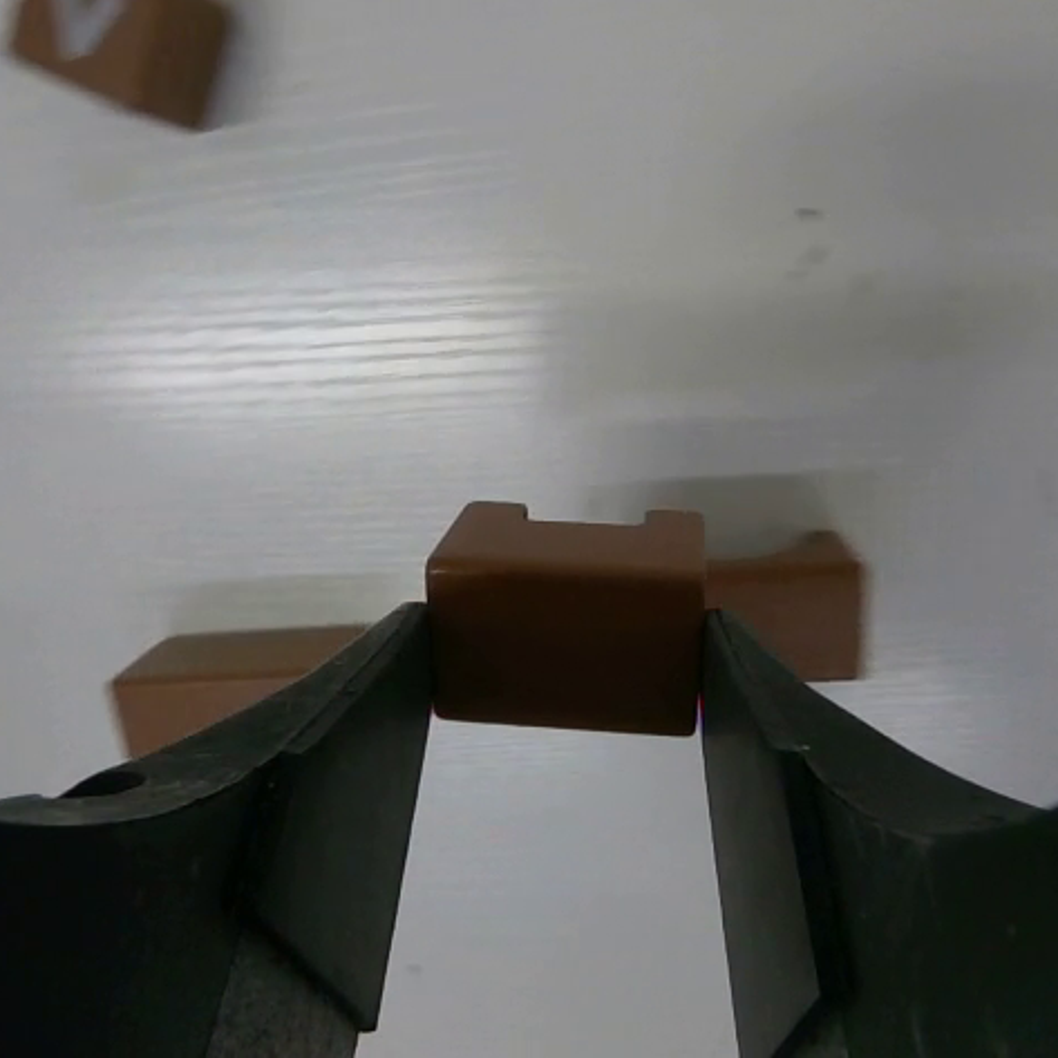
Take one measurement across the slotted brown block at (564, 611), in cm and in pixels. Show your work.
Real span ≈ 3.5 cm
Opposite edges: (559, 724), (569, 523)
Apparent span = sqrt((569 - 559)^2 + (724 - 523)^2) = 201 px
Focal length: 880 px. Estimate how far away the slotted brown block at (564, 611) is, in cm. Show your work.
Distance = focal length * real span / apparent span = 880 * 3.5 / 201 = 15.3 cm
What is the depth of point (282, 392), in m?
0.23
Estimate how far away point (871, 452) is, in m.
0.22
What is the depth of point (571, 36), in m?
0.20
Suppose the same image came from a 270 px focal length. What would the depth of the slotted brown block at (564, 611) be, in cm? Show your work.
Distance = focal length * real span / apparent span = 270 * 3.5 / 201 = 4.7 cm
